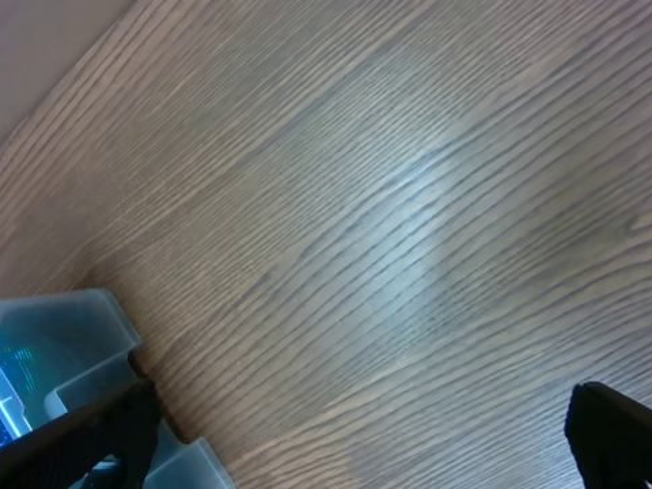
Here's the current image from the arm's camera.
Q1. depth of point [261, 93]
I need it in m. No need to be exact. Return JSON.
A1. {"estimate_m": 0.36}

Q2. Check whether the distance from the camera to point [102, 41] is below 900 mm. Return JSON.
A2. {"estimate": true}

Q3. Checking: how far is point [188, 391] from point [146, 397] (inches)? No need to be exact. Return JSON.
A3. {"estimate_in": 14}

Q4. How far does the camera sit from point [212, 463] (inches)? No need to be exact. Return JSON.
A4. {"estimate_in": 16}

